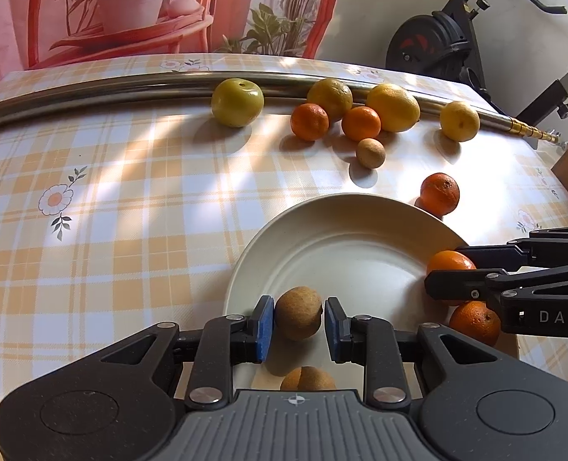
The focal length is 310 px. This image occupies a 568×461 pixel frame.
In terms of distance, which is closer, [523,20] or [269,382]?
[269,382]

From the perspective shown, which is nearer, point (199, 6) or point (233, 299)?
point (233, 299)

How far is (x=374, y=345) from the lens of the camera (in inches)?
3.24

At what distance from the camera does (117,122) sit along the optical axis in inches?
9.84

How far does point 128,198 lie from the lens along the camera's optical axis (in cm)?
20.4

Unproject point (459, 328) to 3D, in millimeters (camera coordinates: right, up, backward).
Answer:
(111, -62, -168)

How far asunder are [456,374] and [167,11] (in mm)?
686

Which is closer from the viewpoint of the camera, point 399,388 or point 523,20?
point 399,388

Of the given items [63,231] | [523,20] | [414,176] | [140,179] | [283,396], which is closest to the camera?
[283,396]

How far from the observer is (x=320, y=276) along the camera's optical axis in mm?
192

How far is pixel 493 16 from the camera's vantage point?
895 millimetres

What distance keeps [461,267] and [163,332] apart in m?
0.177

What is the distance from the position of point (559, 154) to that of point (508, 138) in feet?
0.988

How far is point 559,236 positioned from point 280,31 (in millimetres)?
870

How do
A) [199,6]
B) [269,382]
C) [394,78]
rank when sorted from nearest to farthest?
[269,382], [394,78], [199,6]

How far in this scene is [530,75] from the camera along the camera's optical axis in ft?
2.830

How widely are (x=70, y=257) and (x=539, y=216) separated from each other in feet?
1.620

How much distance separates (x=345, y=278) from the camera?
195 mm

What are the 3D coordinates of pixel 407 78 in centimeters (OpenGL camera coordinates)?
(21.5, 26.9, -47.0)

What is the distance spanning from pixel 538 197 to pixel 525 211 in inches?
2.92

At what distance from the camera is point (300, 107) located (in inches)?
10.40

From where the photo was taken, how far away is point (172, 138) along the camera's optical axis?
0.250 m

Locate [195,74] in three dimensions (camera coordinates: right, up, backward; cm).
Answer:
(-8.9, 15.4, -27.2)
